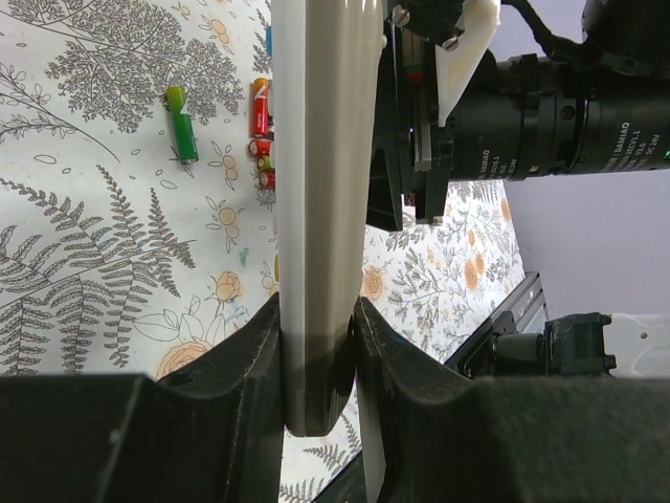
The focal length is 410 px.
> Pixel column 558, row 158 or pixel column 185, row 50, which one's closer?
Depth-wise, of pixel column 185, row 50 and pixel column 558, row 158, the nearer is pixel column 558, row 158.
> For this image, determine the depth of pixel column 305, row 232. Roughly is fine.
From where the picture was taken, pixel column 305, row 232 is about 88 millimeters away.
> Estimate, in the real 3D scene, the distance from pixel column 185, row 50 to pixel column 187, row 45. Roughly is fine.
Pixel column 185, row 50 and pixel column 187, row 45 sit about 4 millimeters from each other.
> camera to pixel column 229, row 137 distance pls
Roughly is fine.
Relative to the camera, pixel column 229, row 137 sits at a depth of 268 millimeters.
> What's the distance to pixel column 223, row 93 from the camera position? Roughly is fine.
Relative to the camera, pixel column 223, row 93 sits at a depth of 270 millimeters.
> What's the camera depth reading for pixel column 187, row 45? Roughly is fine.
As far as I can tell, pixel column 187, row 45 is 255 millimeters from the camera.
